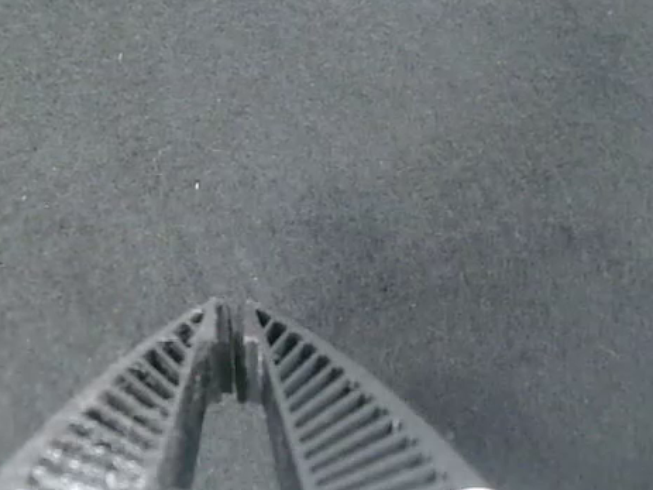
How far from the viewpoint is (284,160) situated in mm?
178

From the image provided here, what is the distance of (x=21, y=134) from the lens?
0.588 ft

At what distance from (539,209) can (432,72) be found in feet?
0.16

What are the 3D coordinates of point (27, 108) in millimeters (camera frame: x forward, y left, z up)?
(182, 87, 40)

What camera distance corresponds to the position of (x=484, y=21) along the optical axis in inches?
7.52

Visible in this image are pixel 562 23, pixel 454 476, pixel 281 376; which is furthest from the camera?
pixel 562 23

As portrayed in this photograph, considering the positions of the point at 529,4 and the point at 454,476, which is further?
the point at 529,4

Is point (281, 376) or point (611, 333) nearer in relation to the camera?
point (281, 376)

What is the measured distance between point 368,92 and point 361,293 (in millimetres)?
59

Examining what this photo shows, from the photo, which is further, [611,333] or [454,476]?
[611,333]

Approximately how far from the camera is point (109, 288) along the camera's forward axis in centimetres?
16.8

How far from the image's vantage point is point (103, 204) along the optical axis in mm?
174

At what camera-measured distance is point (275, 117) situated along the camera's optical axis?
0.597ft

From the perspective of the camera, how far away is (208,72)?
0.19 m

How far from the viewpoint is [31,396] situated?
160 mm

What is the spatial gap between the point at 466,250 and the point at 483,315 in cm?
1.7

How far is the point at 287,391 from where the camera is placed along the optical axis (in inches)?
4.18

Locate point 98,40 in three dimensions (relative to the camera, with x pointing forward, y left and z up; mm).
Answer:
(188, 69, 61)

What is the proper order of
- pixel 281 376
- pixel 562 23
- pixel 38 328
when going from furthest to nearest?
pixel 562 23, pixel 38 328, pixel 281 376

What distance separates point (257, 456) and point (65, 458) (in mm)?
77

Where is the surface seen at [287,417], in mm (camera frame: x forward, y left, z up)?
(99, 6, -27)

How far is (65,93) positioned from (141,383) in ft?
0.37

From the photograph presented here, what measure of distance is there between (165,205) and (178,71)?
0.04 m
